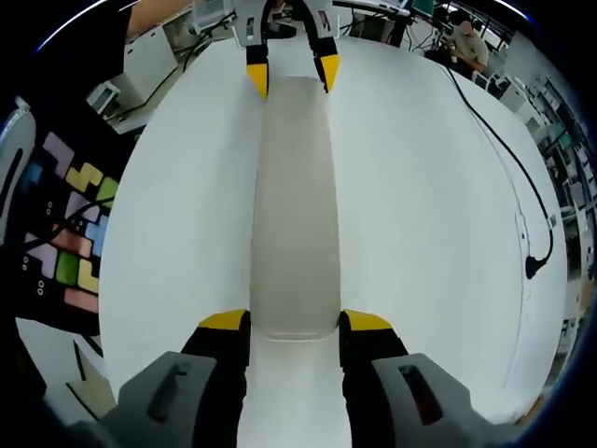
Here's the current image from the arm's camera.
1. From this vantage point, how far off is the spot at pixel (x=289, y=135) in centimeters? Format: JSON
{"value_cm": 13.6}
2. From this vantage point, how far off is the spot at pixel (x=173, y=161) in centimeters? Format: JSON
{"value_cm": 17.8}
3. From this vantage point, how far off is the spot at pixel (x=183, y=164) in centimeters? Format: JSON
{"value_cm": 17.6}
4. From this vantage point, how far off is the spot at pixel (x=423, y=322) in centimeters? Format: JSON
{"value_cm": 12.7}
